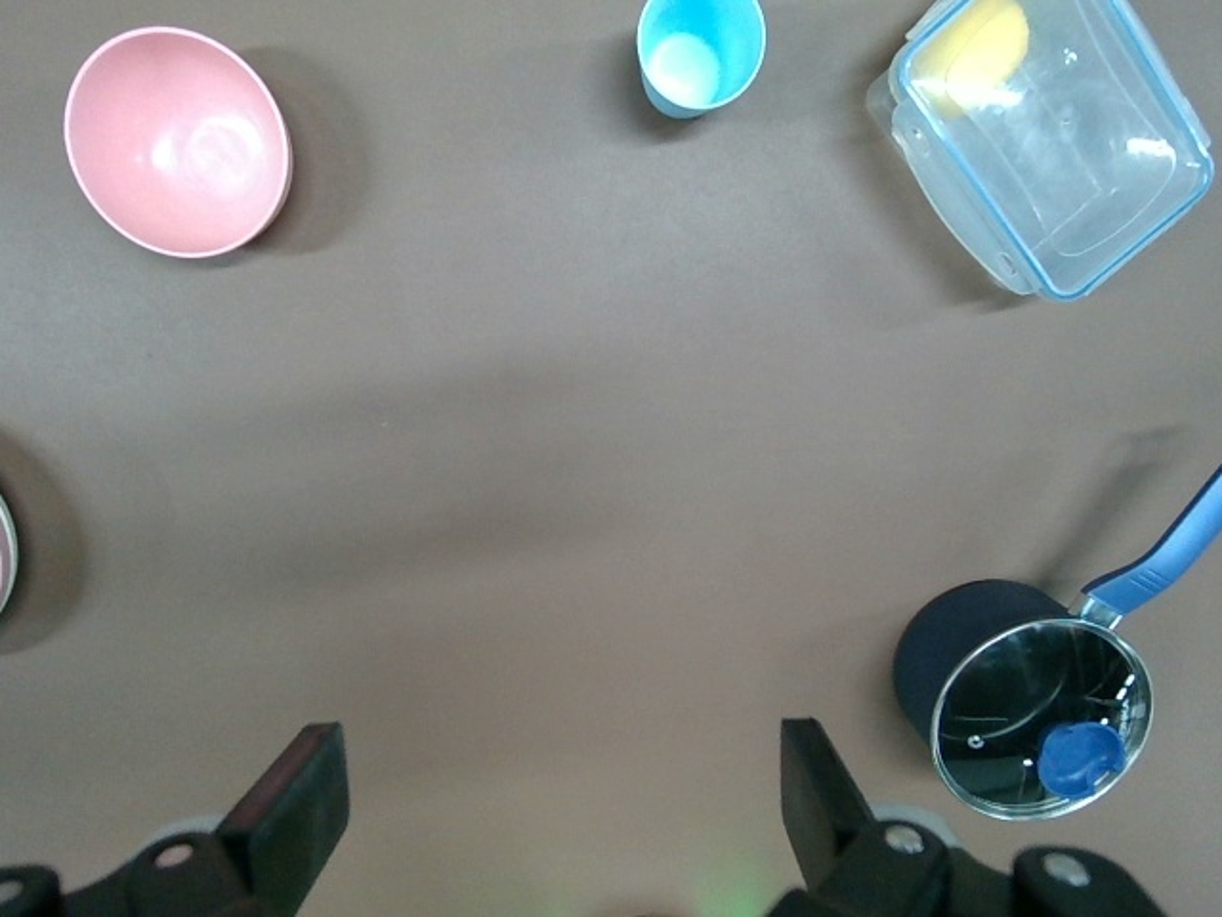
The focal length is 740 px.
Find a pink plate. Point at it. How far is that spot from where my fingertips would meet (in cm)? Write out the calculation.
Where the fingertips would meet: pixel (567, 730), depth ≈ 16.4 cm
Pink plate: pixel (176, 134), depth ≈ 49.7 cm
Ahead = object depth − fingertip depth = 49.7 − 16.4 = 33.3 cm
Right of the fingertips ≈ -28.8 cm
Down from the fingertips ≈ -28.2 cm
Distance = √(ahead² + right² + down²) = √(33.3² + (-28.8)² + (-28.2)²) = 52.3 cm
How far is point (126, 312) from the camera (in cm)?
53.7
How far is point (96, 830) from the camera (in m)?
0.638
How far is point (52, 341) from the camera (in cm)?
53.9
